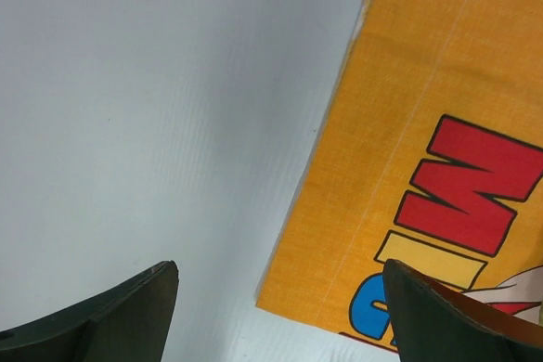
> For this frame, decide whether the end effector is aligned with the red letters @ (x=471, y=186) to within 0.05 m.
nope
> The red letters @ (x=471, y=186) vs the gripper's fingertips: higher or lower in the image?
higher
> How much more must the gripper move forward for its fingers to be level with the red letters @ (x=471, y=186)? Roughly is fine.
9 cm
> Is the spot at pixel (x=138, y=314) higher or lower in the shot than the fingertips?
lower
